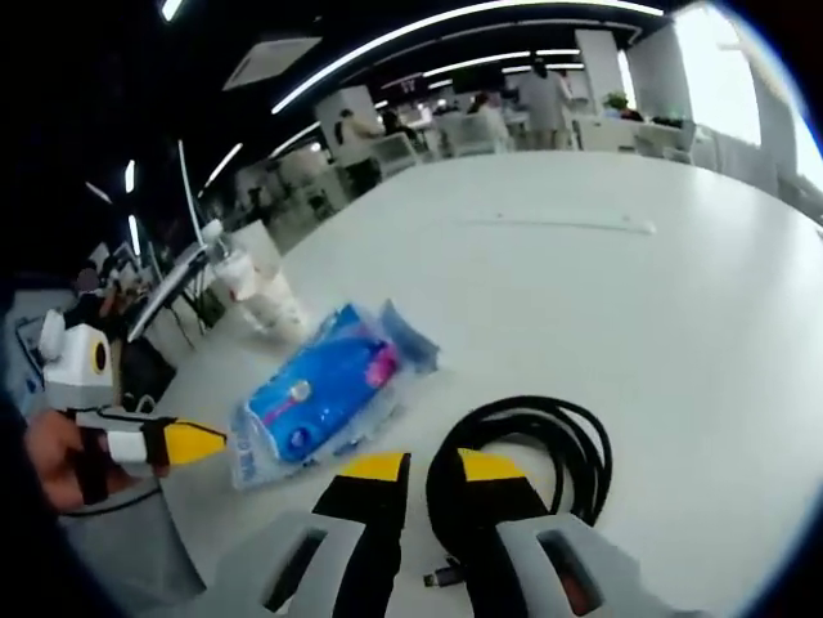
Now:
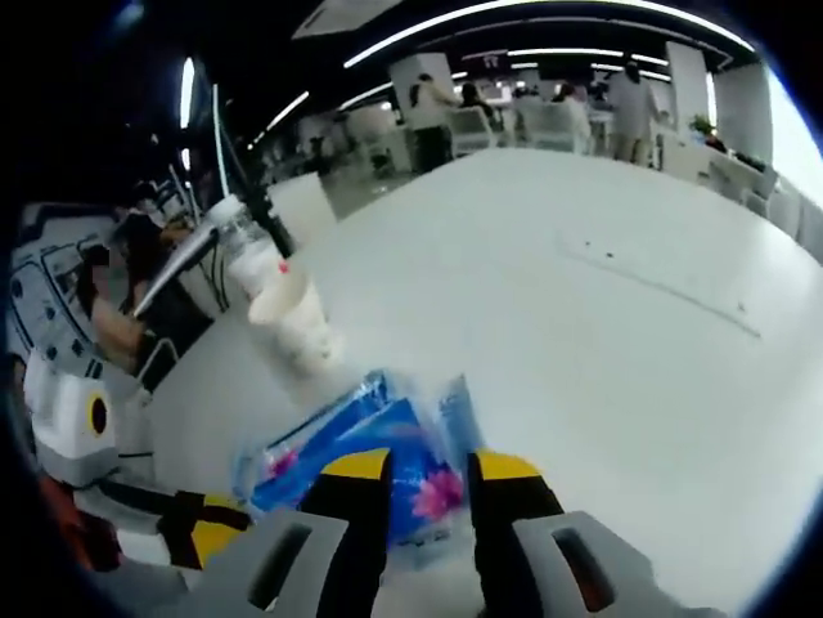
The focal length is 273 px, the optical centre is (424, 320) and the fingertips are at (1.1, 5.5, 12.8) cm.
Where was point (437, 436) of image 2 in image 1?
[377, 326]
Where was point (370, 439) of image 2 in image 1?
[332, 341]
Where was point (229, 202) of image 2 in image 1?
[212, 225]
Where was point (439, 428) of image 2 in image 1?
[379, 321]
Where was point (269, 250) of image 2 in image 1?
[246, 257]
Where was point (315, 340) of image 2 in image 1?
[287, 309]
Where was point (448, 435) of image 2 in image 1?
[385, 328]
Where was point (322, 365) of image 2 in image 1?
[293, 330]
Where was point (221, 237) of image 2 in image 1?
[209, 256]
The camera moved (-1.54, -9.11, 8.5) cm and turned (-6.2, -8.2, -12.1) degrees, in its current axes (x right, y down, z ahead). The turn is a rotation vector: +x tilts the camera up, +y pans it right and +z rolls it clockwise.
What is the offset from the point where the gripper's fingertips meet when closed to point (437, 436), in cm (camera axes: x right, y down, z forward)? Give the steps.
Same point in image 1: (377, 326)
Lens distortion: small
With the camera's turn undone = (377, 326) rotated by (6.2, 8.2, 12.1) degrees = (419, 291)
Shift in y = 291 - 436 = -145 px
Pixels from centre = 291 - 320 = -29 px
Depth = (focal length × move down - pixels from centre × move ahead) / shift = (273 × (-9.11) - (-29) × 8.5) / (-145) = (-2487.03 - (-246.5)) / (-145) = -2240.53 / (-145) = 15.5 cm
Right of the camera ≈ 0.8 cm
Down from the camera ≈ 7.0 cm
Offset = (right, down, depth) - fingertips = (0.8, 7.0, 15.5) - (1.1, 5.5, 12.8) = (-0.3, 1.5, 2.7) cm
Between the fingers? no
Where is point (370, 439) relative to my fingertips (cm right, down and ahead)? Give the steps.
Same point in image 1: (332, 341)
Lens distortion: small
With the camera's turn undone = (332, 341) rotated by (6.2, 8.2, 12.1) degrees = (374, 296)
Shift in y = 296 - 439 = -143 px
Pixels from centre = 296 - 320 = -24 px
Depth = (focal length × move down - pixels from centre × move ahead) / shift = (273 × (-9.11) - (-24) × 8.5) / (-143) = (-2487.03 - (-204)) / (-143) = -2283.03 / (-143) = 16.0 cm
Right of the camera ≈ -3.4 cm
Down from the camera ≈ 7.6 cm
Offset = (right, down, depth) - fingertips = (-3.4, 7.6, 16.0) - (1.1, 5.5, 12.8) = (-4.5, 2.1, 3.2) cm
Between the fingers? no
